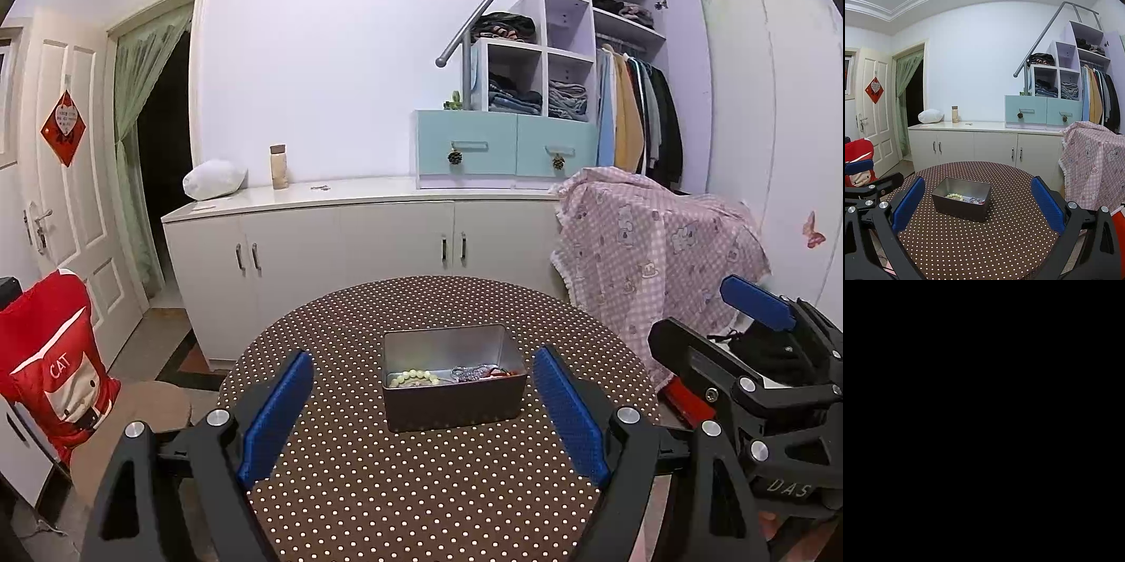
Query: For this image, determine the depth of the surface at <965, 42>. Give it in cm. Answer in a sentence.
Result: The scene depth at the surface at <965, 42> is 133.9 cm.
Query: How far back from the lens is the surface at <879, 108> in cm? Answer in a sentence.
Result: The depth of the surface at <879, 108> is 153.5 cm.
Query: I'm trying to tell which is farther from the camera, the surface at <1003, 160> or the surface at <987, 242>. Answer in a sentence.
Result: As for the surface at <1003, 160> and the surface at <987, 242>, the farther away is the surface at <1003, 160>.
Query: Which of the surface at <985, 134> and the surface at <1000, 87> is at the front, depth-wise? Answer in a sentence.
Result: Comparing the surface at <985, 134> with the surface at <1000, 87>, the nearer to the camera is the surface at <985, 134>.
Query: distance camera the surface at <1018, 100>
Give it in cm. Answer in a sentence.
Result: Measured from the camera, the surface at <1018, 100> is 107.2 cm away.
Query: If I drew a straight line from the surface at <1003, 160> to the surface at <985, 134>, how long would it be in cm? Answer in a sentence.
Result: The surface at <985, 134> lies at a distance from the surface at <1003, 160> of about 27.0 cm.
